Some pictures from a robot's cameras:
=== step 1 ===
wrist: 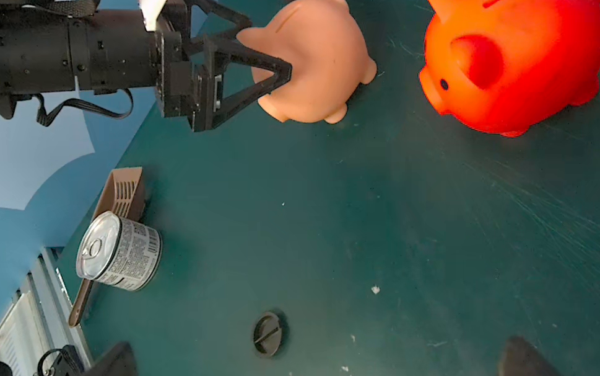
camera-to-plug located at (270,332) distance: 39 centimetres
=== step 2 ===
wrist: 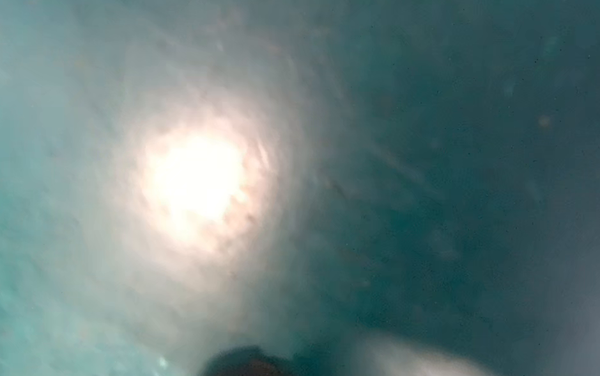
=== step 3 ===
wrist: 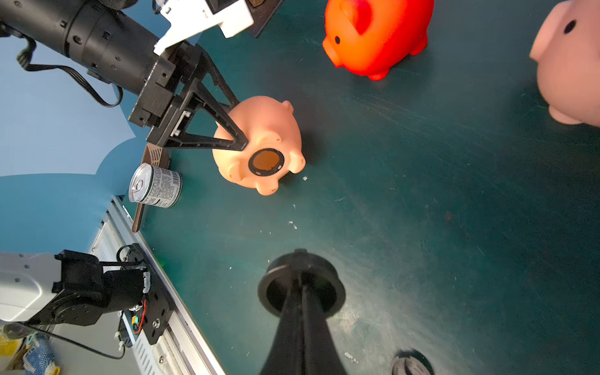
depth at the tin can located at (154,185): 41 centimetres
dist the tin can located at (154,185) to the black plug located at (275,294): 41 centimetres
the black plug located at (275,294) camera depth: 10 centimetres
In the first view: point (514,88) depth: 26 centimetres
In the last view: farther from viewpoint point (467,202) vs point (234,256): Point (234,256)
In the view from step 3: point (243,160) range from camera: 26 centimetres
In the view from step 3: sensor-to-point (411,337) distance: 21 centimetres
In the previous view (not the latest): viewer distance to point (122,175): 8 centimetres
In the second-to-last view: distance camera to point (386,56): 7 centimetres
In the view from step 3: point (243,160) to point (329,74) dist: 19 centimetres
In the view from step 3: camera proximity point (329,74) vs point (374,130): Point (374,130)
